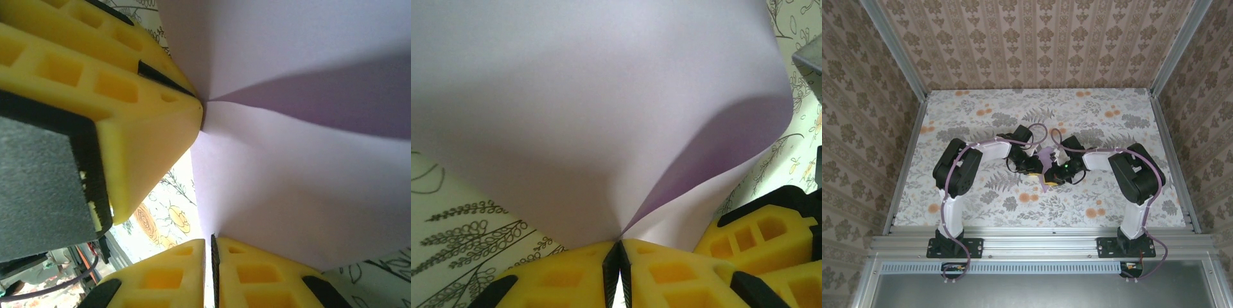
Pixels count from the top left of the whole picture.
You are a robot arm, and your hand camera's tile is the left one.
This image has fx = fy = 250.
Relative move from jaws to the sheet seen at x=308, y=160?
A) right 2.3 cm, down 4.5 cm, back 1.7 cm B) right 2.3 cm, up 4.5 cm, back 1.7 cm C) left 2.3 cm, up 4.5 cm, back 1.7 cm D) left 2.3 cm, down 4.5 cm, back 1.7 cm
B)
